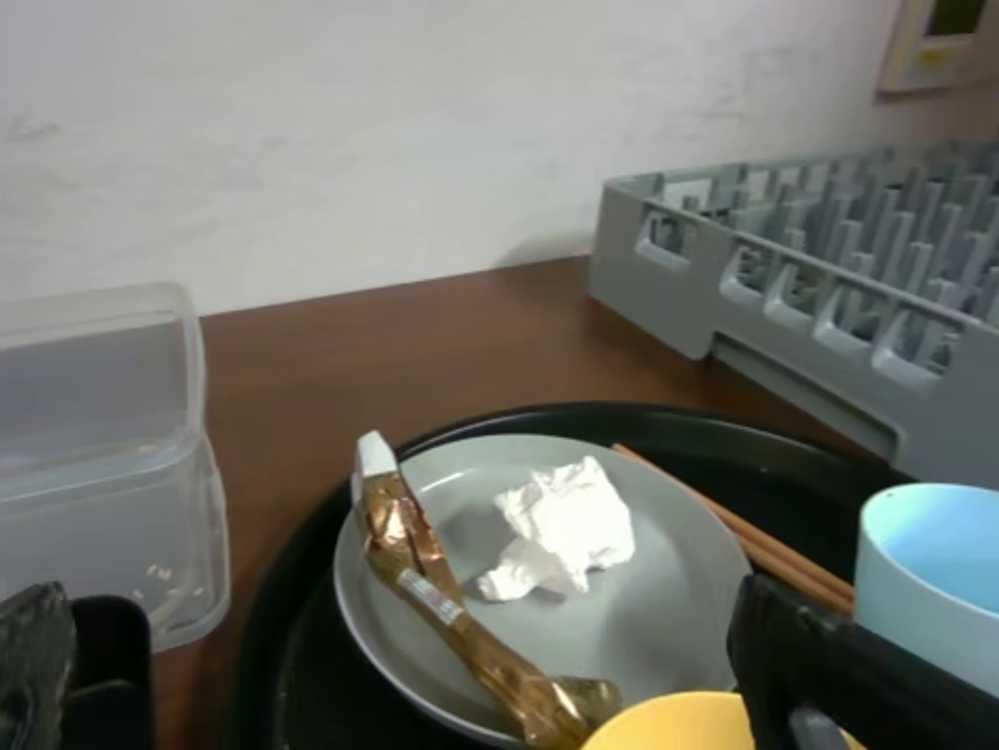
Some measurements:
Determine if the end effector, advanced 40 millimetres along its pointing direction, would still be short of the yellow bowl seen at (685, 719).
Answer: yep
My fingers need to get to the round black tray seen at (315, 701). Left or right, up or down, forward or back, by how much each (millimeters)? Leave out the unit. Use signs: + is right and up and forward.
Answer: (-37, -168, +118)
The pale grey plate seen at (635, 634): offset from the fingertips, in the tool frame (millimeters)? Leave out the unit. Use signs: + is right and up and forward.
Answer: (+102, -163, +148)
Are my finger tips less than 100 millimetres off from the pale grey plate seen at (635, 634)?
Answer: nope
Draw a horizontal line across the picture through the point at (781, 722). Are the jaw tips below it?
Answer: nope
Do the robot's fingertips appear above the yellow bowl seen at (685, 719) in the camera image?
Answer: yep
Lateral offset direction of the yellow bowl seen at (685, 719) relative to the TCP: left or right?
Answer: right
